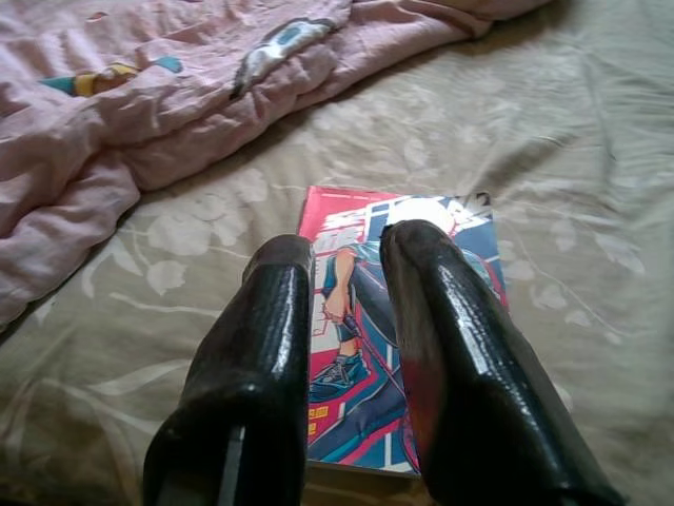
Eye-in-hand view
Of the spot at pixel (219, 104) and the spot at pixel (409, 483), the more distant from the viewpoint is the spot at pixel (219, 104).
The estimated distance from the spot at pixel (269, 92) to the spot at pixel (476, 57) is 25.5 cm.
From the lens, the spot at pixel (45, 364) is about 23.3 cm away.
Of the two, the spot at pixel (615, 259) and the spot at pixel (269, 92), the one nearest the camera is the spot at pixel (615, 259).
